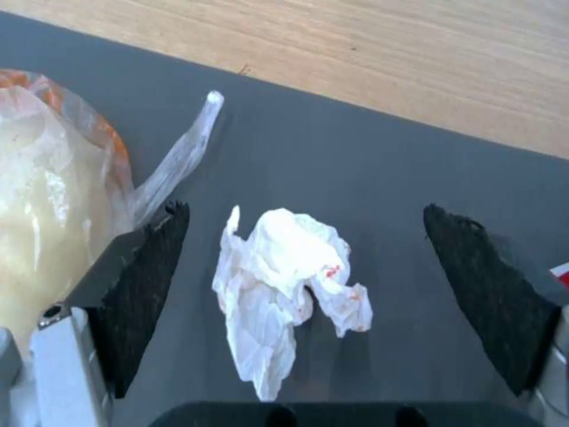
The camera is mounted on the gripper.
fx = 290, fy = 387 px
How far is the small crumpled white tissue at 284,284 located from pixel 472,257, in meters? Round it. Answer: 0.07 m
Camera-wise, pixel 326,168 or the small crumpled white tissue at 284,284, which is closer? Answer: the small crumpled white tissue at 284,284
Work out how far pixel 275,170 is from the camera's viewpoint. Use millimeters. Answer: 171 mm
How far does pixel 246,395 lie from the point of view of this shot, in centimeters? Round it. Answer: 12 cm
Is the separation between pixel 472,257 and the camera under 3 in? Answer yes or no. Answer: no
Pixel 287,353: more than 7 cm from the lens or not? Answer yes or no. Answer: yes
